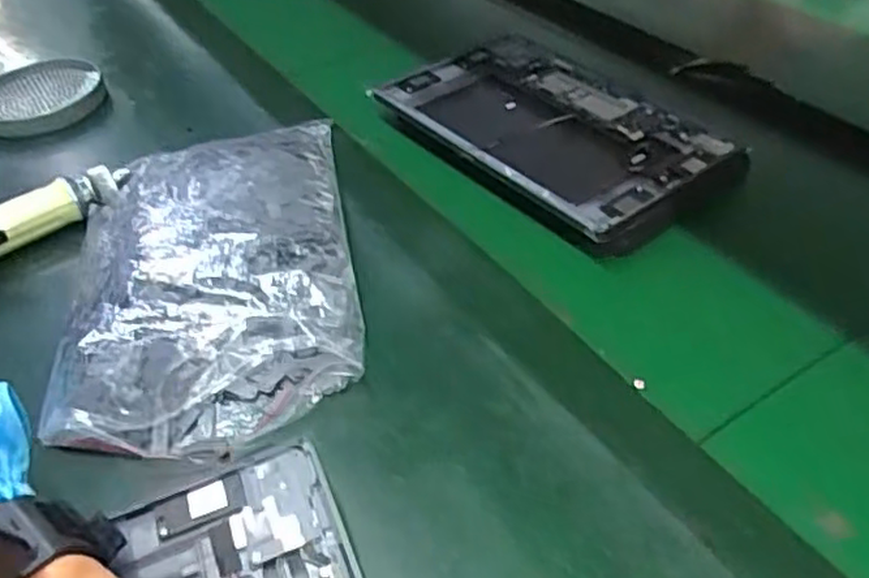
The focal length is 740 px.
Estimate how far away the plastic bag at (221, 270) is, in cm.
47.5
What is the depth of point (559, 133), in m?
0.584
